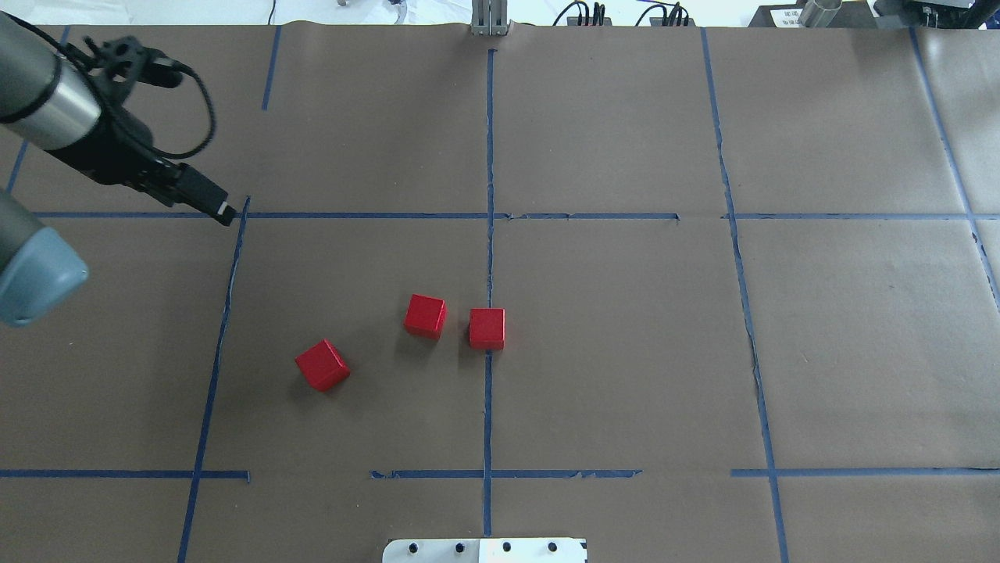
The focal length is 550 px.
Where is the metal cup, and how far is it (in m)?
(816, 13), 1.071 m
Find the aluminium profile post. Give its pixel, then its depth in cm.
(489, 18), 99.2 cm
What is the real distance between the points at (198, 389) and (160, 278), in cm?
19.8
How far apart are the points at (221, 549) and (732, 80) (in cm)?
109.7
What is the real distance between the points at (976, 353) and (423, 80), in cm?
99.1
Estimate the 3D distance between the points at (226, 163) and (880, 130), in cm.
114.1
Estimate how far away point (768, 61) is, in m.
1.019
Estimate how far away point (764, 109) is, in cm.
97.9
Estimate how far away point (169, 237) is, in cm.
88.3
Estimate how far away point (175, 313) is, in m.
0.831
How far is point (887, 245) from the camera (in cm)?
88.8
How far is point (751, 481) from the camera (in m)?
0.757
